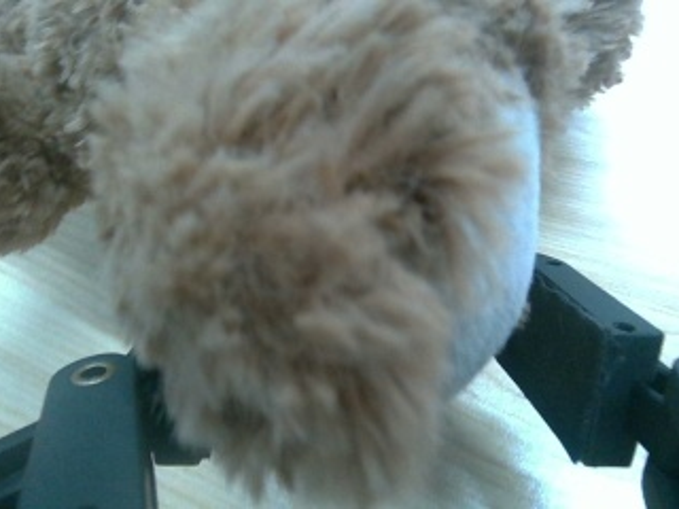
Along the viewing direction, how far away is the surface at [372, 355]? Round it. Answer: 6 centimeters.
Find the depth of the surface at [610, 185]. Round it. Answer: 18 centimeters.
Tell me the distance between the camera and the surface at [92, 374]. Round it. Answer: 7 centimeters.
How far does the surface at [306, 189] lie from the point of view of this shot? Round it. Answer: 7 centimeters.
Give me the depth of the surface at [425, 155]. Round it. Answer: 7 centimeters.
